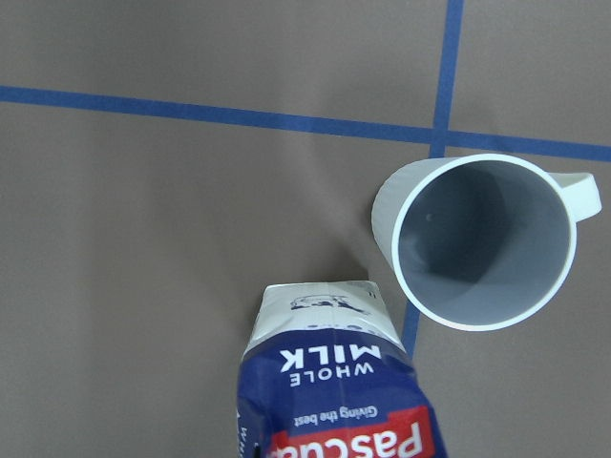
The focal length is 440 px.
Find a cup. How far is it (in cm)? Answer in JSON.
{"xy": [475, 231], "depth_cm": 28.7}
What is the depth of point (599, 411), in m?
0.319
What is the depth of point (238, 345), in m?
0.311
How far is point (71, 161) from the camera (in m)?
0.291
